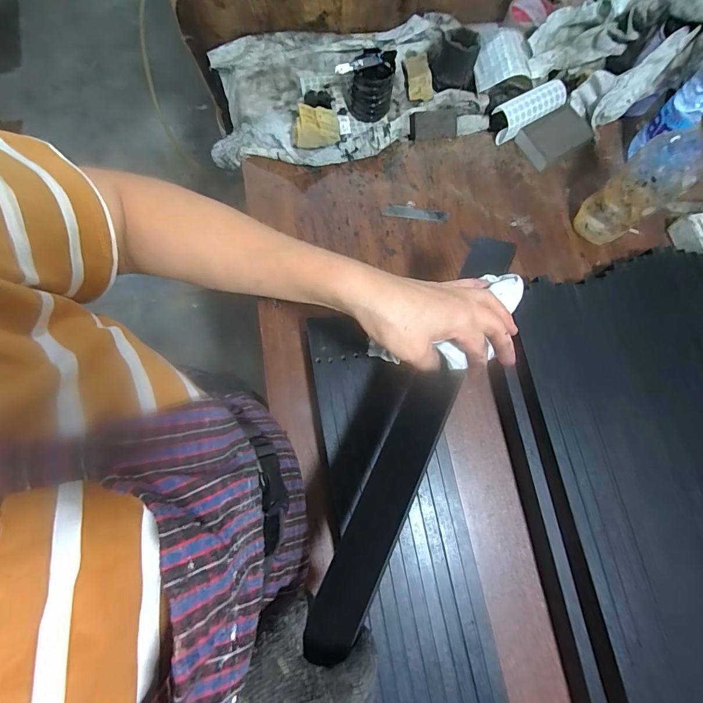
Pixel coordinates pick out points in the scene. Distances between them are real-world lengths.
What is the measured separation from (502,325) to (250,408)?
0.857 feet

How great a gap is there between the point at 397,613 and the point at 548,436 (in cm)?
26.4

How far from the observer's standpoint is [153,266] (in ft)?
1.019

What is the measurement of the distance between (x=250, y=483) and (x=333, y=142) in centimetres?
51.4

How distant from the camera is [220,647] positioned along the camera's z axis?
0.194 meters

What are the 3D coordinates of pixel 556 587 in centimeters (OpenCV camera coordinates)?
(22.5, 25.8, 42.1)

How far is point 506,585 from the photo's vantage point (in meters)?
0.452

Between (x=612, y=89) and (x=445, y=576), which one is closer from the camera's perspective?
(x=445, y=576)

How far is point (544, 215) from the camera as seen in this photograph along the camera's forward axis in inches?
22.50

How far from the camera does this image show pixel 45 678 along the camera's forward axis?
0.146m

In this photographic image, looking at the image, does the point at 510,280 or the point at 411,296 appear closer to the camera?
the point at 411,296

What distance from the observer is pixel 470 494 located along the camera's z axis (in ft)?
1.570

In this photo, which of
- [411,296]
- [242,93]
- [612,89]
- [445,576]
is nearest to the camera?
[411,296]

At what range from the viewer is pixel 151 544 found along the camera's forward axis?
0.186 m

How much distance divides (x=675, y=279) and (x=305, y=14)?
67.8 cm

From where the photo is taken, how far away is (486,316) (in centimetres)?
32.8

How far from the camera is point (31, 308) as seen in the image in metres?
0.192

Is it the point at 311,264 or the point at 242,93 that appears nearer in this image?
the point at 311,264

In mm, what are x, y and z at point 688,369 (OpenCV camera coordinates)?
(413, 22, 472)

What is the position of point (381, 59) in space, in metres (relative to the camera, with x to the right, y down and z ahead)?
(0.043, -0.416, 0.549)

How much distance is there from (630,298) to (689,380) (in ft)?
0.392

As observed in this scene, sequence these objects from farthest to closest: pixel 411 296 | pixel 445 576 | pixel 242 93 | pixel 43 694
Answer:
1. pixel 242 93
2. pixel 445 576
3. pixel 411 296
4. pixel 43 694

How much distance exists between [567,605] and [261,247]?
475 mm
